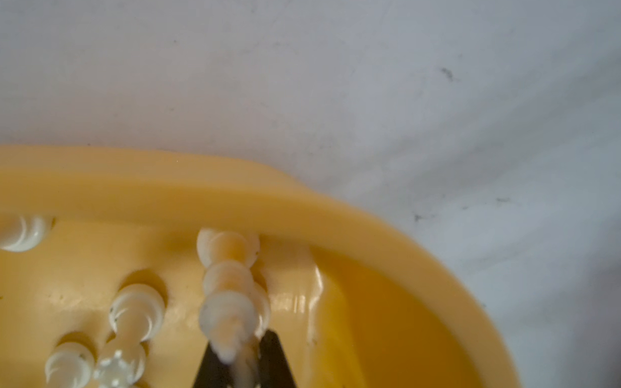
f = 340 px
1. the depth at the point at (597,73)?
12.3 centimetres
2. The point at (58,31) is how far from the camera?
8.2 centimetres
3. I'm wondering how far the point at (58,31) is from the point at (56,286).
7.7 centimetres
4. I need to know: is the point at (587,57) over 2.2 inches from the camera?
yes
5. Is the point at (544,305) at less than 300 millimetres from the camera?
yes
